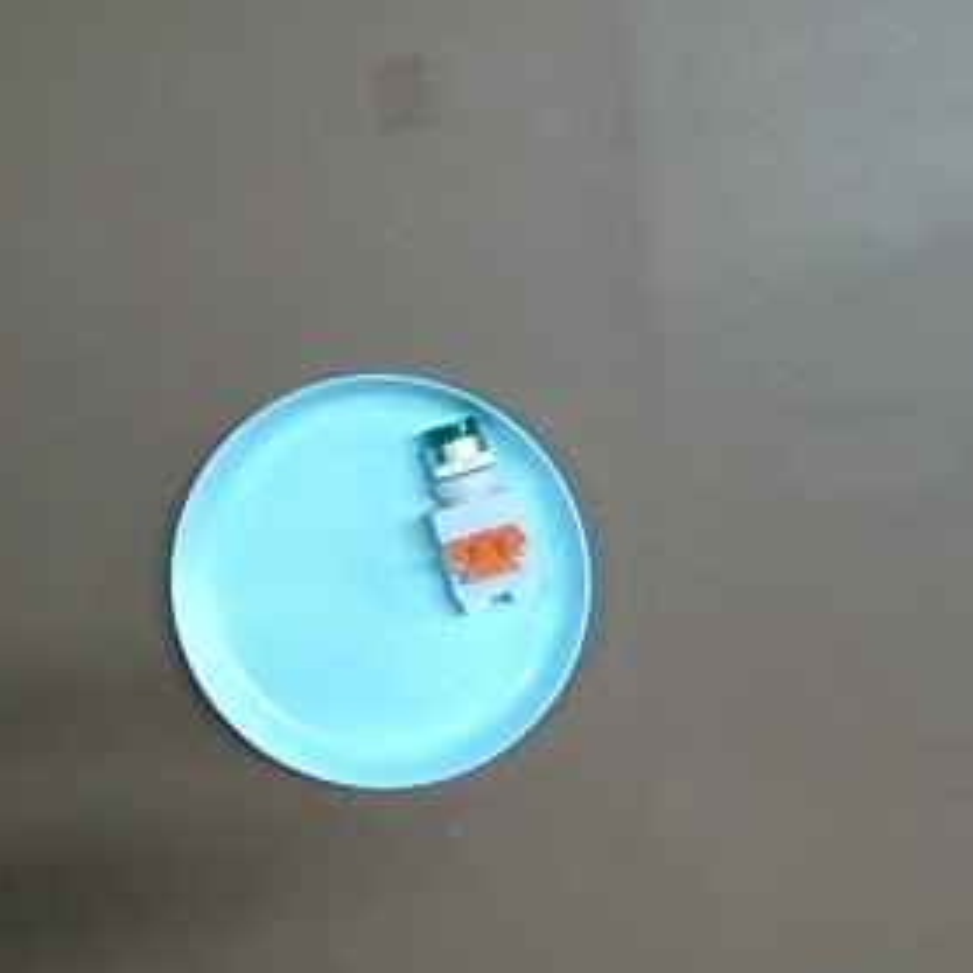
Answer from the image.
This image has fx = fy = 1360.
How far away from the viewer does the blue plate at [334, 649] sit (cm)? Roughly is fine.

61

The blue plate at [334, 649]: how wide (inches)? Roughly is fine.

7

